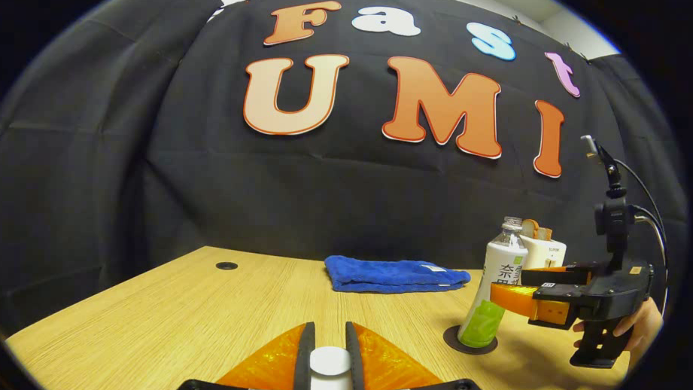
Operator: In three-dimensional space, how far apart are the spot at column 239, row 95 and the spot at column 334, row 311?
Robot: Roughly 29.7 in
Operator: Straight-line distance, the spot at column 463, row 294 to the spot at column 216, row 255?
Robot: Roughly 27.6 in
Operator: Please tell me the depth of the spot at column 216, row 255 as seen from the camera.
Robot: Roughly 24.1 in
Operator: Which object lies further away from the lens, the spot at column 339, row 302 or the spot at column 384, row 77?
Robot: The spot at column 384, row 77
